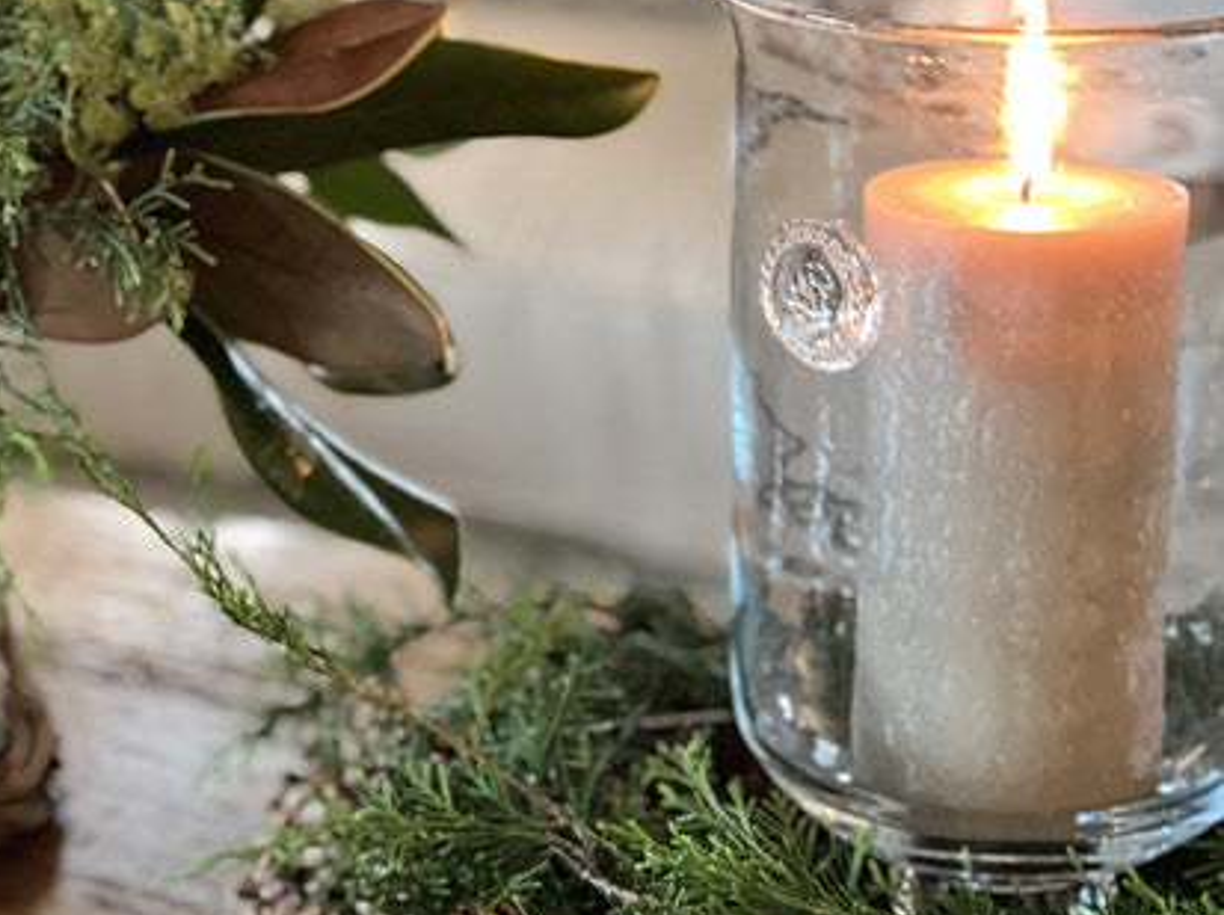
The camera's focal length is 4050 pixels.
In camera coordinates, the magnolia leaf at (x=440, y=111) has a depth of 95.7cm.
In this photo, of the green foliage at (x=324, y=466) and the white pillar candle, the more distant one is the green foliage.
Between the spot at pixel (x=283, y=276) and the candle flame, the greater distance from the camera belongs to the spot at pixel (x=283, y=276).
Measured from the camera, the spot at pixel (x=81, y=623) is 125.9cm away.
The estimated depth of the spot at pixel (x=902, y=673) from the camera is 87.5cm.
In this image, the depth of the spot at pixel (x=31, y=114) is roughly 91.6cm.
